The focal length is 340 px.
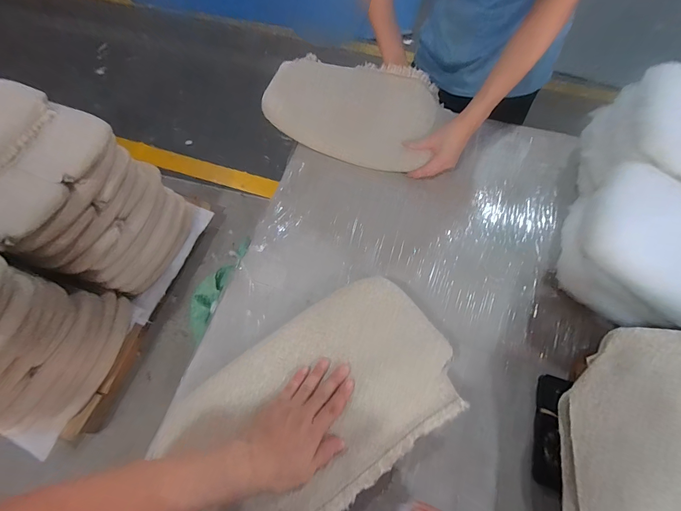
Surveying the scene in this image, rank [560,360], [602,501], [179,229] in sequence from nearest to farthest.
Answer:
[602,501]
[560,360]
[179,229]

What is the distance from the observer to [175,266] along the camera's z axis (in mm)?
1425

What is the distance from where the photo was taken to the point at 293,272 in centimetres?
67.2

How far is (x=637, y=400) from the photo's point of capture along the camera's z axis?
455 mm

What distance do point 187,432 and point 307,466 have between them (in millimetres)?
181

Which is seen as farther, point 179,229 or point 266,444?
point 179,229

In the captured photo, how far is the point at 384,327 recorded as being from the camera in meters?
0.55

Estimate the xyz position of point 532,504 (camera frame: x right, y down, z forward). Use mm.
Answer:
(284, 368, 498)

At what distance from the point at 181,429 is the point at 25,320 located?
0.72m

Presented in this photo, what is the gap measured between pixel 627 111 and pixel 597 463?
0.61 meters

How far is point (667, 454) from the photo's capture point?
0.43 meters

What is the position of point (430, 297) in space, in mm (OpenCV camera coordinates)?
(173, 81, 644)

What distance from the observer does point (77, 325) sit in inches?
42.59

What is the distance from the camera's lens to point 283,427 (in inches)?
18.35

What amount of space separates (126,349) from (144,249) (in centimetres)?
37.6

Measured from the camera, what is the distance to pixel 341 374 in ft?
1.73

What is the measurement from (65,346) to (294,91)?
104.9cm

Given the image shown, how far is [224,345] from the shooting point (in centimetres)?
60.0

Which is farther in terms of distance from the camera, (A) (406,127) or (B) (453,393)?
(A) (406,127)

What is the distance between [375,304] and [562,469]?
337 millimetres

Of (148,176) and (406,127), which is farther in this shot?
(148,176)

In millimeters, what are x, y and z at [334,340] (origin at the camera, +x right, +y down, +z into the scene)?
(-10, 139, 552)

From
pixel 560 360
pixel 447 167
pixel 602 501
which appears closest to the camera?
pixel 602 501
